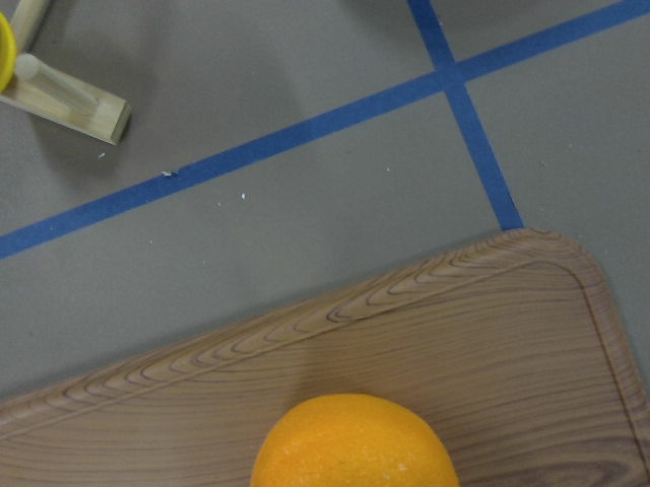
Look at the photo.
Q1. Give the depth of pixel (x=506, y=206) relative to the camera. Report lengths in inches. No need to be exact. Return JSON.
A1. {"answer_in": 8}

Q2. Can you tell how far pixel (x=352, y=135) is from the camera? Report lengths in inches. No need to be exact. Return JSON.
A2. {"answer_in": 8}

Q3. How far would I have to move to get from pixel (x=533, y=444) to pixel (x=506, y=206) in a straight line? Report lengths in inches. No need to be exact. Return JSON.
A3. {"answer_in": 4}

